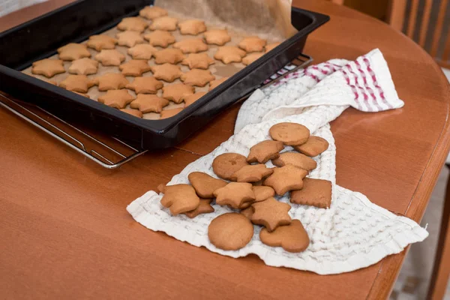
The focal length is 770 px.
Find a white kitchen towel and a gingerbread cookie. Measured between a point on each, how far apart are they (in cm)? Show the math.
White kitchen towel: pixel (347, 209), depth ~ 99.6 cm
Gingerbread cookie: pixel (286, 237), depth ~ 93.5 cm
Gap in the image plane ~ 8.9 cm
Depth gap = 99.6 - 93.5 = 6.1 cm
Distance = sqrt(gap in the image plane**2 + depth gap**2) = sqrt(8.9**2 + 6.1**2) = 10.8 cm
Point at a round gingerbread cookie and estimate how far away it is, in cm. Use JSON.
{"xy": [230, 231], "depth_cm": 94.3}
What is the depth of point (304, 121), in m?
1.142
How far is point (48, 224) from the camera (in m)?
0.962
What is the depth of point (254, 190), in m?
1.002
